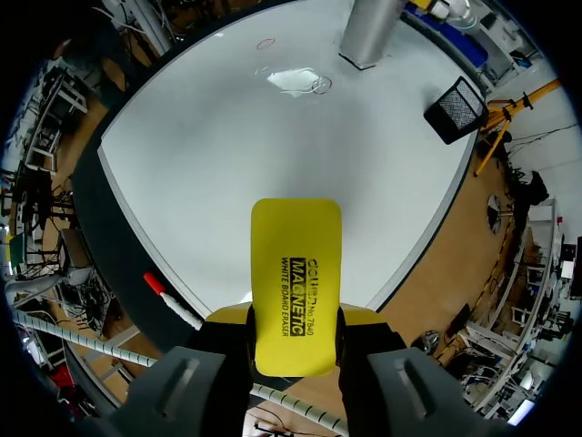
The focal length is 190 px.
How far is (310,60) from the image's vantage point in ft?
0.784

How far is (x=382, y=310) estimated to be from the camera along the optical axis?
0.233 meters

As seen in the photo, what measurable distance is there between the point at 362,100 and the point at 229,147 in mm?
209

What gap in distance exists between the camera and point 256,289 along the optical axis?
90 mm

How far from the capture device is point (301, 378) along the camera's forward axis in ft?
0.737

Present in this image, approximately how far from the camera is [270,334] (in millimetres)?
87

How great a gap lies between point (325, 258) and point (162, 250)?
0.234 metres

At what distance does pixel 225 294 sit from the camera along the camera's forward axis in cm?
21.8

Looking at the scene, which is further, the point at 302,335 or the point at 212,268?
the point at 212,268

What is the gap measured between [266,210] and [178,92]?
0.317 m

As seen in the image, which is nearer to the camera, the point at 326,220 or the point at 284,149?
the point at 326,220

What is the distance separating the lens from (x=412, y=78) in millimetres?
247

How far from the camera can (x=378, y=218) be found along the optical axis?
0.231 m

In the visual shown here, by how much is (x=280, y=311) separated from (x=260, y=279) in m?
0.019

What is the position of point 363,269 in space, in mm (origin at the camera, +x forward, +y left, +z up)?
(228, -86, -58)

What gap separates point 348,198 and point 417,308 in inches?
8.13

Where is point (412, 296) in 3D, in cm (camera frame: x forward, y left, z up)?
(23.5, -17.6, -11.1)

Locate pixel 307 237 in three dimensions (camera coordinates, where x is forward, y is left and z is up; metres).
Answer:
(0.097, -0.006, -0.007)

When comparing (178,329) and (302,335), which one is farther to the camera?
(178,329)

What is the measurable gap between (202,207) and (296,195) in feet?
0.396

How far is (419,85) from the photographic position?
24.7cm
